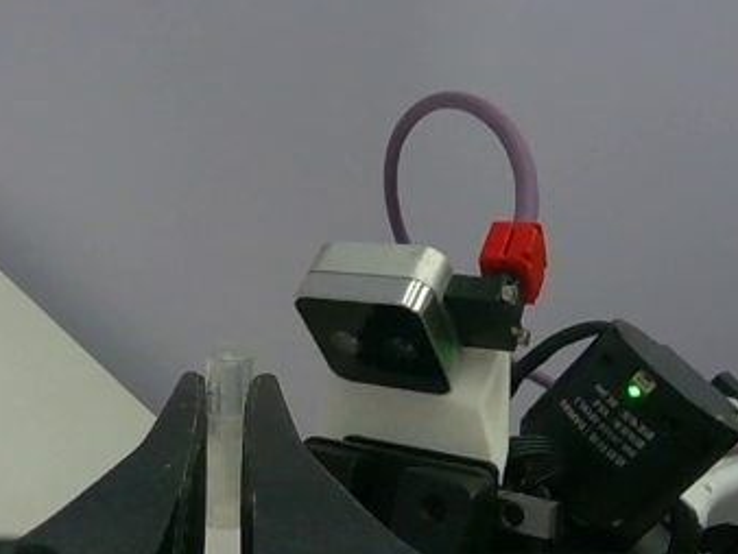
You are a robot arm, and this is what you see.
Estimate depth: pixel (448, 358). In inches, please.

Close to 9.6 inches.

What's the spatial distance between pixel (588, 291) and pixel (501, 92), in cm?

Around 17.6 centimeters, point to point.

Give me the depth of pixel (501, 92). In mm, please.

Roughly 711 millimeters.

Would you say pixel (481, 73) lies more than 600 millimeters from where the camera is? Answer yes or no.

Yes

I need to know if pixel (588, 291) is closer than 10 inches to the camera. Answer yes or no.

No

